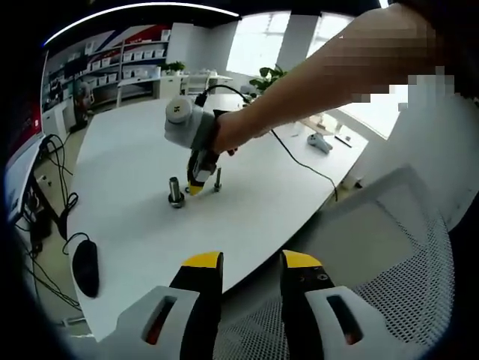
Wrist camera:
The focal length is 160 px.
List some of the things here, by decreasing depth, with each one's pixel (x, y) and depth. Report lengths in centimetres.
1. gray mesh chair: [196, 84], 317.3 cm
2. green potted plant: [176, 67], 271.3 cm
3. green potted plant: [165, 67], 264.0 cm
4. green potted plant: [269, 76], 96.3 cm
5. large metal bolt: [176, 198], 30.3 cm

